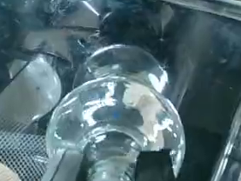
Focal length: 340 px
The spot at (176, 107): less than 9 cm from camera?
no

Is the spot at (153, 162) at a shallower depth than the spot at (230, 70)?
yes

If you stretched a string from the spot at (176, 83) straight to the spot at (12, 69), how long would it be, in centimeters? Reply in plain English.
Just about 10.9 cm.

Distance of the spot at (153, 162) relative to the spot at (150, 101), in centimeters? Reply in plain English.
Somewhere around 5.7 cm.

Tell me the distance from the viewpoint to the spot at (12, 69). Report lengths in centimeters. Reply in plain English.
Somewhere near 22.5 cm.

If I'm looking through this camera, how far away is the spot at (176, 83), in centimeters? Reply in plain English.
It's 22.4 cm away.

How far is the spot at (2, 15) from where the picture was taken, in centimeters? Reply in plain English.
21.3 cm or so.

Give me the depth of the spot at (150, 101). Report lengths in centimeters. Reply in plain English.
The spot at (150, 101) sits about 18.5 cm away.

